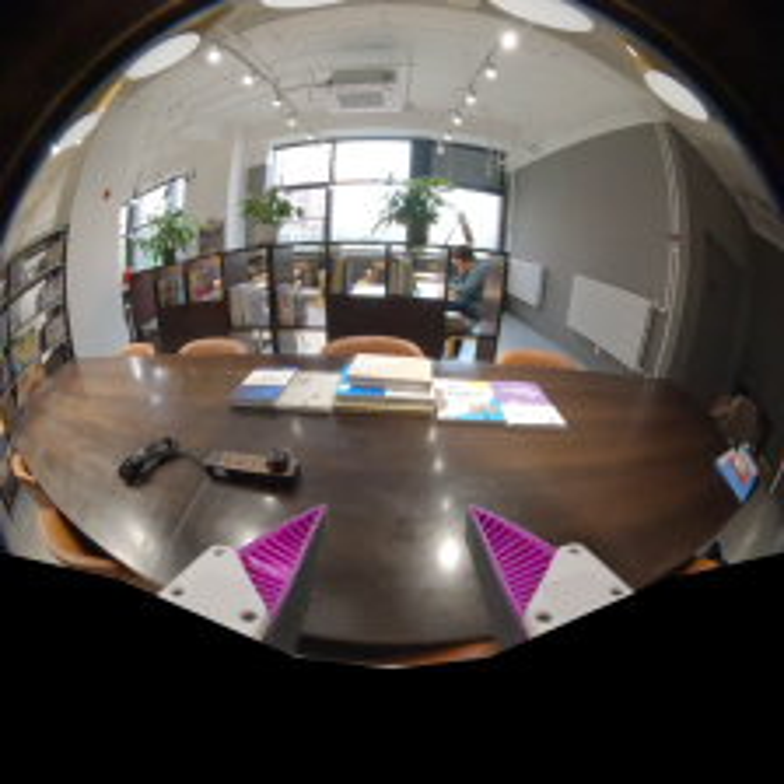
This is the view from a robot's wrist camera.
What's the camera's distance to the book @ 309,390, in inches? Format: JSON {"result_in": 36.0}
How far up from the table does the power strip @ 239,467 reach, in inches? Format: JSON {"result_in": 1.5}
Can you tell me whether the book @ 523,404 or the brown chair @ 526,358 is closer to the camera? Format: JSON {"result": "book"}
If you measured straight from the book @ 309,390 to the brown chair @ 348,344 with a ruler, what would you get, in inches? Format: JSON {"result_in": 15.8}
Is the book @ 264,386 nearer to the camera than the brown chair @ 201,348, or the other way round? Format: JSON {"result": "book"}
